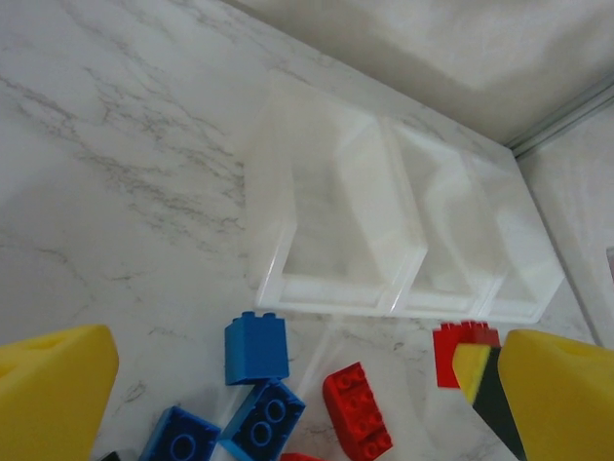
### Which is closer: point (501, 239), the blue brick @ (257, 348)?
blue brick @ (257, 348)

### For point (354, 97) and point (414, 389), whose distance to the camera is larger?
point (354, 97)

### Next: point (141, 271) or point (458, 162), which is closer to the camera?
point (141, 271)

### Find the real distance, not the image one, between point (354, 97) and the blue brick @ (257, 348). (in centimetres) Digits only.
37.8

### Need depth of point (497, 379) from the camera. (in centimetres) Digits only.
20.6

